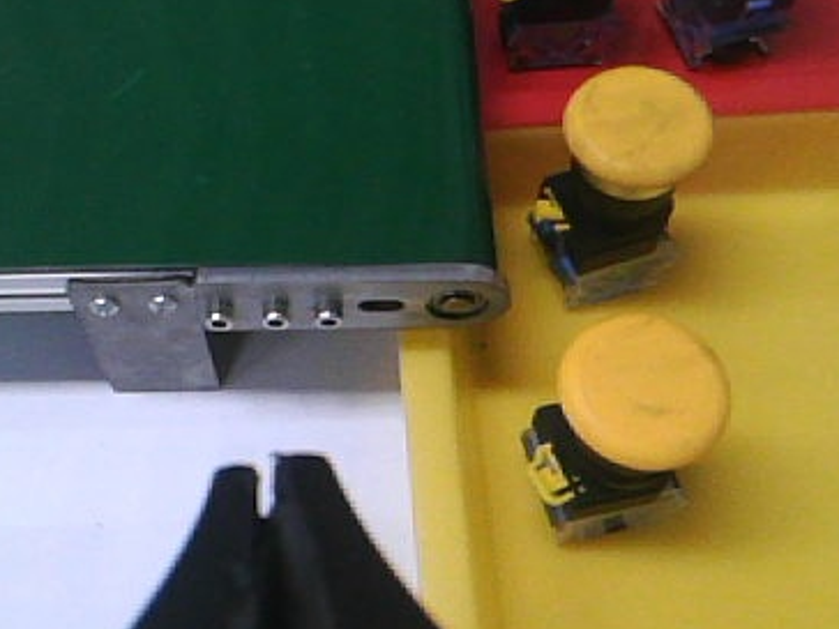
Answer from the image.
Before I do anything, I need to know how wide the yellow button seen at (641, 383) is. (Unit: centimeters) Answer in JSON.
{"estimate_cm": 3.7}
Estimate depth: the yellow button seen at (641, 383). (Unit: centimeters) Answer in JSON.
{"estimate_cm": 26.3}
